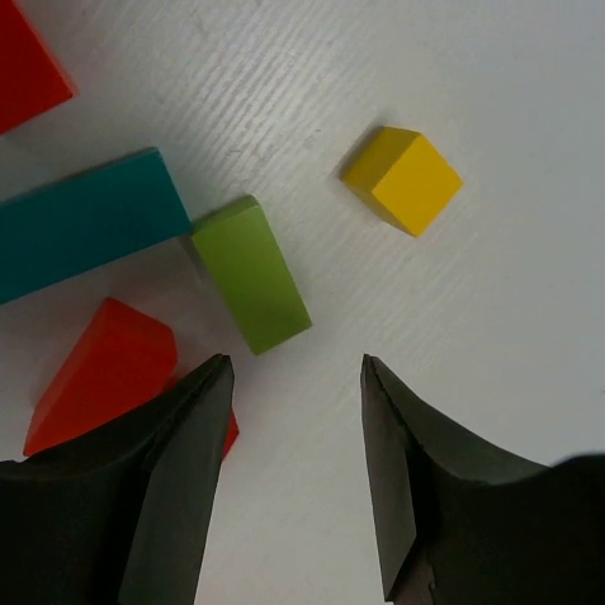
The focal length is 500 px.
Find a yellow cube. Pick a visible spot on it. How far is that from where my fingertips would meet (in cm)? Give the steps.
Where the fingertips would meet: pixel (295, 367), depth ≈ 14.9 cm
Yellow cube: pixel (398, 174), depth ≈ 15.6 cm
Ahead = object depth - fingertip depth = 15.6 - 14.9 = 0.7 cm
Right of the fingertips ≈ 3.2 cm
Down from the fingertips ≈ -6.0 cm
Distance = √(ahead² + right² + down²) = √(0.7² + 3.2² + (-6.0)²) = 6.8 cm
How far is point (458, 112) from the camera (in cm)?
18.1
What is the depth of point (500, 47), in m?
0.176
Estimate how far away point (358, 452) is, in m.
0.231
